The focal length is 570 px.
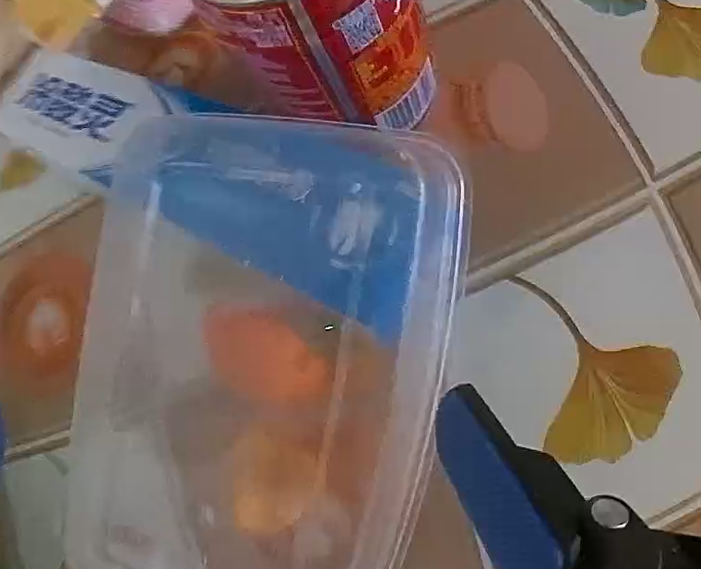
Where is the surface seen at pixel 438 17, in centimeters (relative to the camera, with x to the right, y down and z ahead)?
(4.0, -10.5, 21.0)

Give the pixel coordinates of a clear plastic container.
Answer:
[269, 374]

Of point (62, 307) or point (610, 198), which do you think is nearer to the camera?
point (610, 198)

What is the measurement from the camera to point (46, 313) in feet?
0.75

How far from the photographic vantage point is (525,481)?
87 mm

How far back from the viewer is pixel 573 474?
164 mm

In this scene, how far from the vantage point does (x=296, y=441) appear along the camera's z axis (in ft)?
0.62

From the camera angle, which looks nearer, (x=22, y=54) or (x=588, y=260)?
(x=588, y=260)

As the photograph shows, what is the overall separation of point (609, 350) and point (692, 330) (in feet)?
0.10

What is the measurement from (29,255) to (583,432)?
0.803ft

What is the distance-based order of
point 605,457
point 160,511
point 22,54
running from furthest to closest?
point 22,54
point 160,511
point 605,457

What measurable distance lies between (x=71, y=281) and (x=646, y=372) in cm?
22.9

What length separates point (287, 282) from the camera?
6.70 inches

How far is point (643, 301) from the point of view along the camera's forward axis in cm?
17.0

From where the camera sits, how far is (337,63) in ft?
0.48

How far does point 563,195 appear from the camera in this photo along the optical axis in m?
0.18

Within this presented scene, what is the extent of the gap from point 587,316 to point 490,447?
96mm

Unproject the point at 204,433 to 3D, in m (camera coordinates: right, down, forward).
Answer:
(-0.051, 0.055, 0.197)
